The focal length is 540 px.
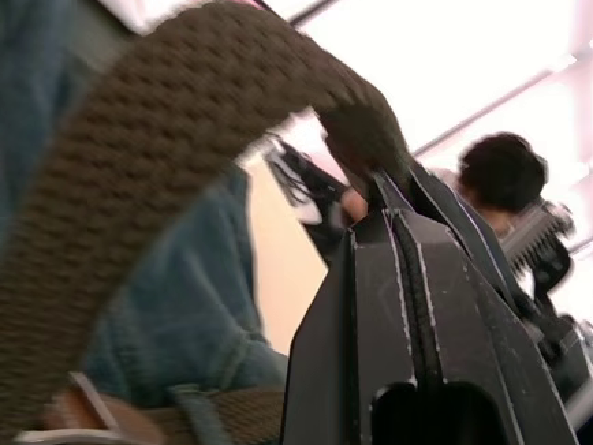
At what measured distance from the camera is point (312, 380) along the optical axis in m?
0.06

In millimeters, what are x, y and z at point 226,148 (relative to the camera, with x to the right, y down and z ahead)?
(-10, -11, 77)

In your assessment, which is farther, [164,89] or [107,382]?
[107,382]

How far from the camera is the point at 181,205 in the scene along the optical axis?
81mm

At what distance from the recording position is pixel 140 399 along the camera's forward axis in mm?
263

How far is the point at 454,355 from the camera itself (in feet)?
0.20

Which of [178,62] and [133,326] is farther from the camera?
[133,326]

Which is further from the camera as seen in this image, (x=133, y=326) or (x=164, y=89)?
(x=133, y=326)

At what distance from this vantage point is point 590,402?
158 mm

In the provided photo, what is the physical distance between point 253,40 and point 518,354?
0.06m

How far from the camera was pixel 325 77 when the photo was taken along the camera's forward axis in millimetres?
83

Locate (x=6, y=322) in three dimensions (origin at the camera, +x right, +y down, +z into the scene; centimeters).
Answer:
(-5.0, 1.7, 9.9)

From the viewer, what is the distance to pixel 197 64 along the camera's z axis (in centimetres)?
7.7

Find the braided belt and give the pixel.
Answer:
(144,142)

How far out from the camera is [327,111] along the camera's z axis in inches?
3.35

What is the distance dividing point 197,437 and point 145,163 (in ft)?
0.70

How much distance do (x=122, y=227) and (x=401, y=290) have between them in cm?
4.3

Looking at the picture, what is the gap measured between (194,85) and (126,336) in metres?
0.23
